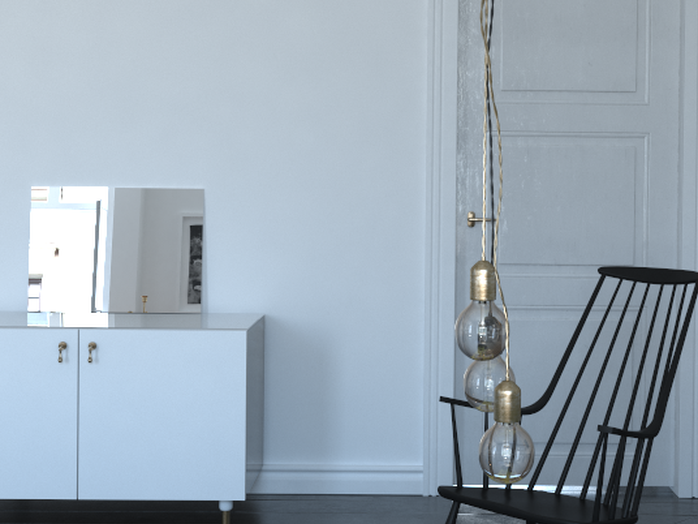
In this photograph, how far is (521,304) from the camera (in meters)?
4.72

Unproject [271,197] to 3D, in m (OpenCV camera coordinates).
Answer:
(-0.31, -0.26, 4.69)

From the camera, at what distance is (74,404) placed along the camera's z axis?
166 inches

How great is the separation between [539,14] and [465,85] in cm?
42

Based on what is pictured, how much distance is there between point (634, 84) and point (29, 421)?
2.70 m

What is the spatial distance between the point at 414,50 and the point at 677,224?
1304 mm

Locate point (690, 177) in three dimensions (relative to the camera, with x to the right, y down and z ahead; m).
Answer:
(1.39, -0.34, 4.58)

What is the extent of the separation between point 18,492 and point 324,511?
44.4 inches

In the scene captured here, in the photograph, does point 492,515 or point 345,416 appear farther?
point 345,416

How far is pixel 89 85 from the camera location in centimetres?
470

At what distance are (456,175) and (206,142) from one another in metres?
1.03

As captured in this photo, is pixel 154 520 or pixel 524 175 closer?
pixel 154 520

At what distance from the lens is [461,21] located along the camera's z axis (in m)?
4.67

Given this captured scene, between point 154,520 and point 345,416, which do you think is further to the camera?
point 345,416

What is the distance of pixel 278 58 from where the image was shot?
466 centimetres

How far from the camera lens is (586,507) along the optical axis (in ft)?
10.7

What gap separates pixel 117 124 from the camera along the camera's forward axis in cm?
470

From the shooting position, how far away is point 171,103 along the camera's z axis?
469cm

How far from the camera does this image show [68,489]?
13.9ft

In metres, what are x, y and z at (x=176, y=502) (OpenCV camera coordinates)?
(-0.68, 0.94, 4.63)

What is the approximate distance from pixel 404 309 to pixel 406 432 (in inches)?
19.8
